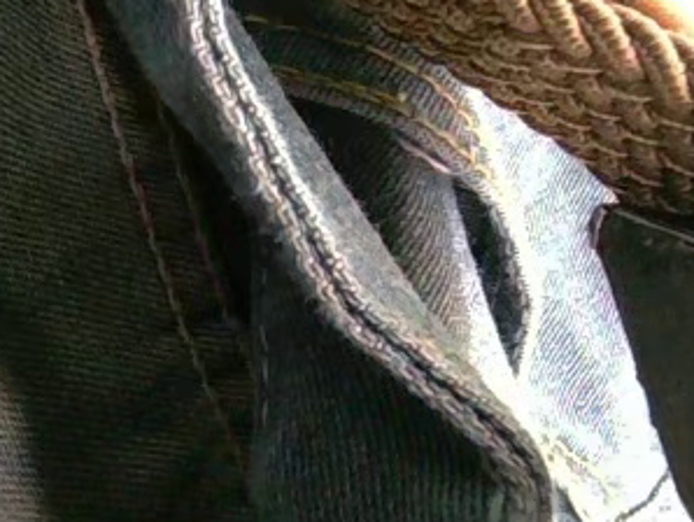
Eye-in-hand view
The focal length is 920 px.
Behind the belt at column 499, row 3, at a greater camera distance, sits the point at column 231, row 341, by 2.7 centimeters.
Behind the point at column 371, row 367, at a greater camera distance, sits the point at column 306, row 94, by 2.3 centimeters.
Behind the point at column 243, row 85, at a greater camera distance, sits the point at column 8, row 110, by 2.2 centimeters.
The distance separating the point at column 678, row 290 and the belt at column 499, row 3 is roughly 3.2 centimeters.
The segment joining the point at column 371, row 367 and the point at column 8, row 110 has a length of 5.4 centimeters.
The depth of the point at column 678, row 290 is 9.2 centimeters.
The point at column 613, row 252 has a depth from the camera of 10.5 centimeters.
